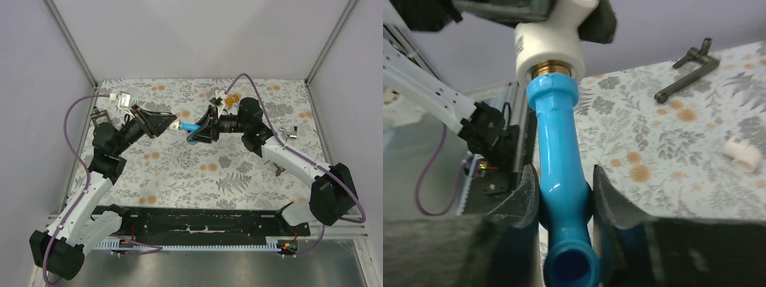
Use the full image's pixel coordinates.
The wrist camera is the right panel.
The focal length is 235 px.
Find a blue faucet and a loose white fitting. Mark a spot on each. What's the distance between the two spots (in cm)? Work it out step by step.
Blue faucet: at (559, 161), depth ~ 10.6 cm
Loose white fitting: at (742, 154), depth ~ 39.9 cm
Offset in the image plane ~ 29.7 cm
Depth offset = 39.9 - 10.6 = 29.3 cm
Straight-line distance = sqrt(offset in the image plane**2 + depth offset**2) = sqrt(29.7**2 + 29.3**2) = 41.7 cm
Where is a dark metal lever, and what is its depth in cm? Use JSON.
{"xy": [694, 74], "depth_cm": 56.4}
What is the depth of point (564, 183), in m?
0.103
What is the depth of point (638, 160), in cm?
47.8
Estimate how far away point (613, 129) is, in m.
0.546
